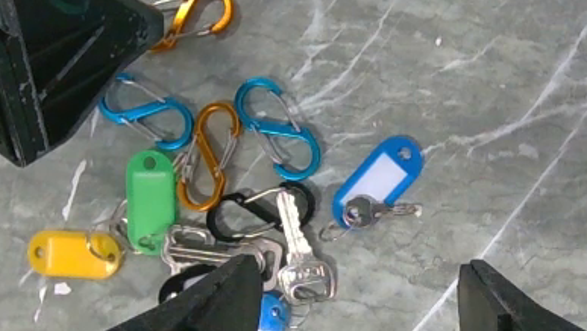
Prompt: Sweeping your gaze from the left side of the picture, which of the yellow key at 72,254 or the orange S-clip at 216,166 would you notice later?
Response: The orange S-clip.

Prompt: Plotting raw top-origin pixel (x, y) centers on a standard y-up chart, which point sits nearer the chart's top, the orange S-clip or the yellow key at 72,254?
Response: The yellow key.

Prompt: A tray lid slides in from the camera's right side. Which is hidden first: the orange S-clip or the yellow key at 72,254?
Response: The orange S-clip.

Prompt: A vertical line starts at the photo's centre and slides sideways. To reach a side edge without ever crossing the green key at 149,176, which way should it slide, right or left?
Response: Right.

